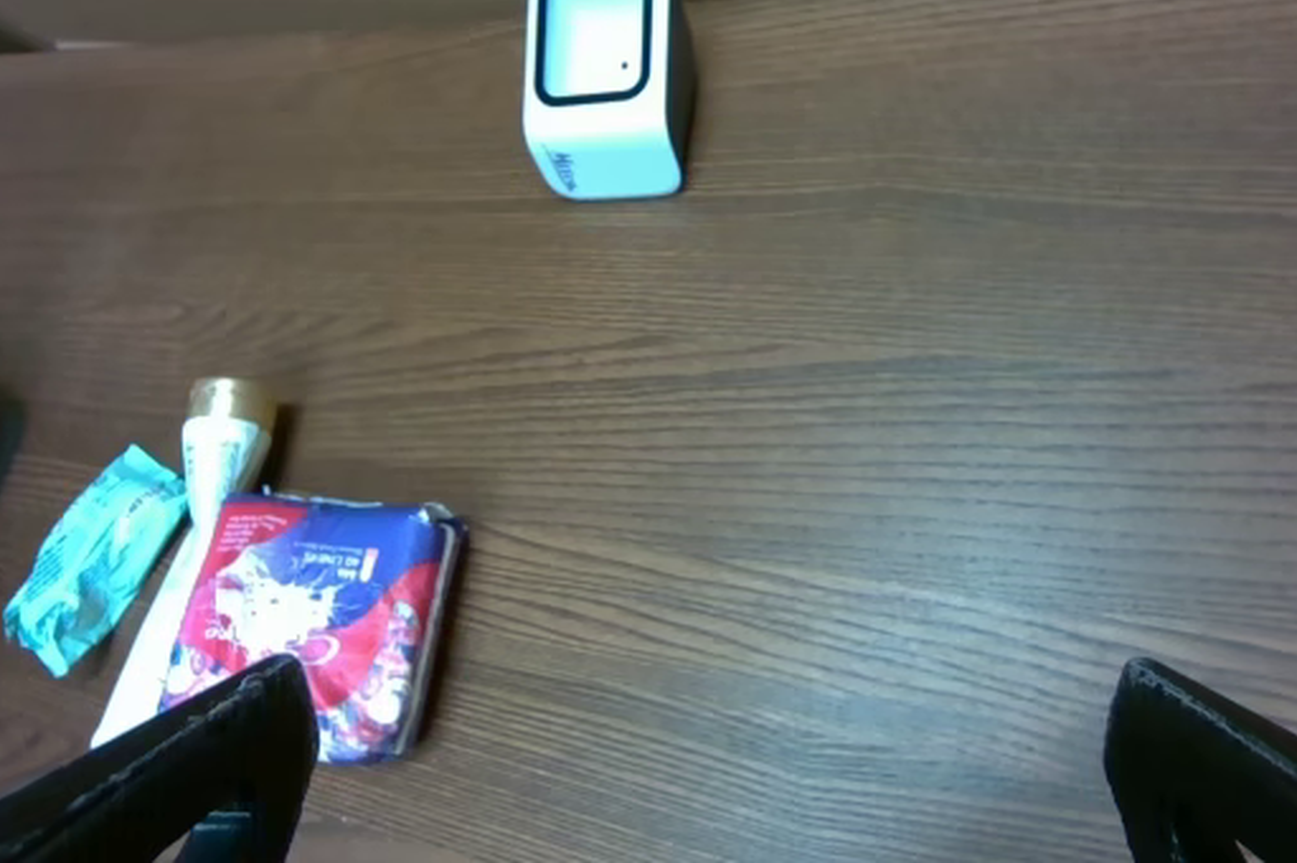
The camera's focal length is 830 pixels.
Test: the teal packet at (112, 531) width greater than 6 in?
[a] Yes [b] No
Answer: b
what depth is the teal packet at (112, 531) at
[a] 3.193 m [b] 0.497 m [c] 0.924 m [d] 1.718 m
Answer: b
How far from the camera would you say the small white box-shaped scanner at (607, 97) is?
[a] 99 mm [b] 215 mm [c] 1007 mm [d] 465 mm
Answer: d
